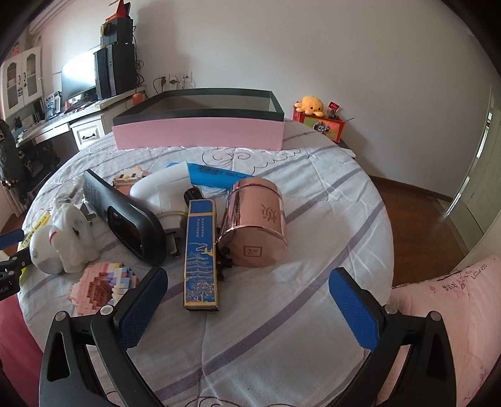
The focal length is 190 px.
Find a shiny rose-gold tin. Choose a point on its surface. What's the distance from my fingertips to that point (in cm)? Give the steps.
Where the fingertips would meet: pixel (248, 267), depth ≈ 12.9 cm
Shiny rose-gold tin: pixel (253, 228), depth ≈ 11.4 cm
Forward = object depth - fingertip depth = 11.4 - 12.9 = -1.5 cm
Right of the fingertips ≈ 0.3 cm
Down from the fingertips ≈ -2.8 cm
Total distance = √(forward² + right² + down²) = √((-1.5)² + 0.3² + (-2.8)²) = 3.2 cm
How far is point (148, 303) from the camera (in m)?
0.08
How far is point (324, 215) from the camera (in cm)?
17.6
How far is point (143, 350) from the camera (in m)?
0.08
